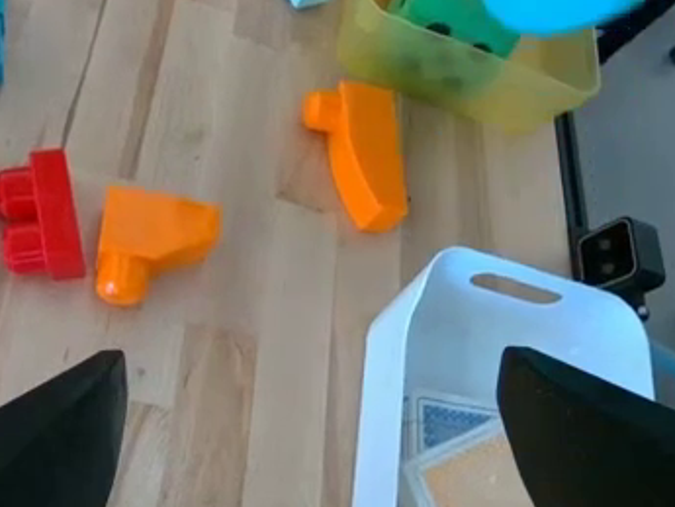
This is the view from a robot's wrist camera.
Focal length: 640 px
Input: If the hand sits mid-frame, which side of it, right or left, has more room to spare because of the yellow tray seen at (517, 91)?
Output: left
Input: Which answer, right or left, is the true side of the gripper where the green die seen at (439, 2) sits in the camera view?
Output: right
